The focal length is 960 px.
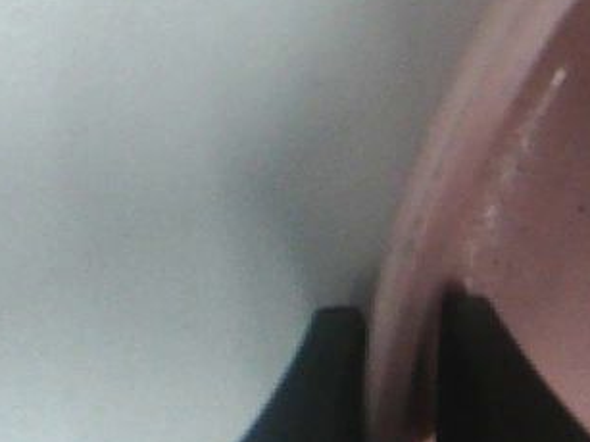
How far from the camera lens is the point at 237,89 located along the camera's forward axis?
111 millimetres

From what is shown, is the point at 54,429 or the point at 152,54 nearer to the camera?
the point at 152,54

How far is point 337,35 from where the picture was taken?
110mm

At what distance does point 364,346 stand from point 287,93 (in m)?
0.032

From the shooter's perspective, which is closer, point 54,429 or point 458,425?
point 458,425

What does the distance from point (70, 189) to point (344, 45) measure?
3.6 cm

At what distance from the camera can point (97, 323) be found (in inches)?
4.86

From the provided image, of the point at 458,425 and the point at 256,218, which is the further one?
the point at 256,218

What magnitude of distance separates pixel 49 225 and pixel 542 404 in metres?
0.060

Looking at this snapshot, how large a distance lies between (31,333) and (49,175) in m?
0.021

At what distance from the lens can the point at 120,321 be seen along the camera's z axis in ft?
0.407

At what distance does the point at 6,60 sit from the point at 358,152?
0.041 metres

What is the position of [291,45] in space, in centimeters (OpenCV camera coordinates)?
(-0.1, -2.0, 11.0)

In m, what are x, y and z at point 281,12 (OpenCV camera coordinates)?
(-0.002, -0.024, 0.108)

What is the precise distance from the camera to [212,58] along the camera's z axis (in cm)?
10.9

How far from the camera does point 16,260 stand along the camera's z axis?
11.8 centimetres

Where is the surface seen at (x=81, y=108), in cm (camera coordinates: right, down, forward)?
(-2.4, -1.3, 11.1)

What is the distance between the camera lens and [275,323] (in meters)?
0.127

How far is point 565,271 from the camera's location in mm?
122

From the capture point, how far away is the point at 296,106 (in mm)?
113

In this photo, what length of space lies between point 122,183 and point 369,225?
0.101ft
